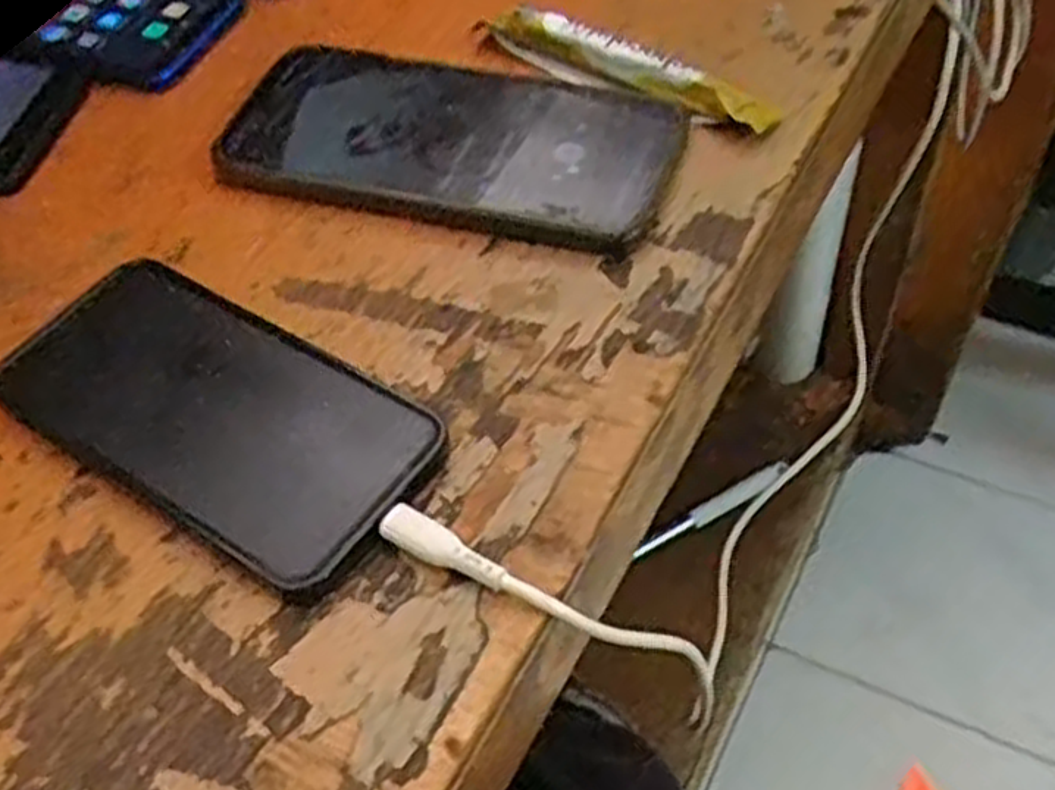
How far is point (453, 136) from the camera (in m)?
0.40
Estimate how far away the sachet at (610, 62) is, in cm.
41.9
